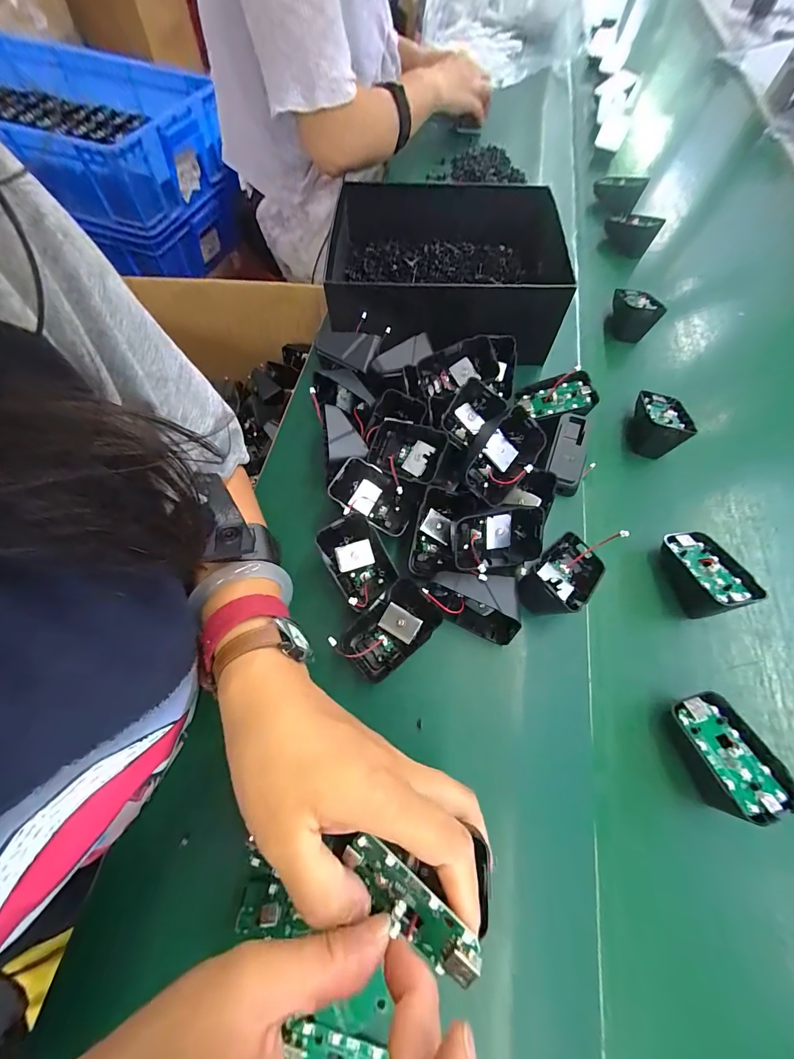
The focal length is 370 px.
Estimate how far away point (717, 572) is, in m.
0.29
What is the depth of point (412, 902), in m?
0.15
